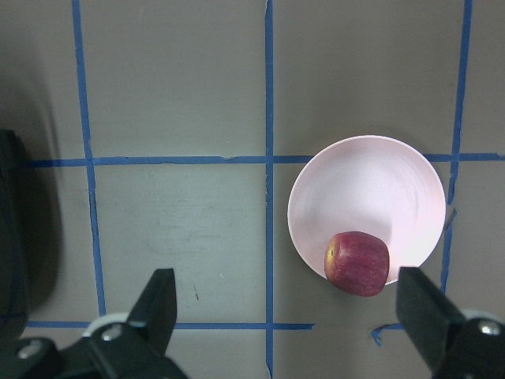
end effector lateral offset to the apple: Right 10 cm.
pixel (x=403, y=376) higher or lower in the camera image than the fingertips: Lower.
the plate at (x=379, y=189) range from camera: 48 cm.
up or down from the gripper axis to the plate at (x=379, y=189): Down.
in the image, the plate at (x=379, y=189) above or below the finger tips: Above.
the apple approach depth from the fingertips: 25 cm.
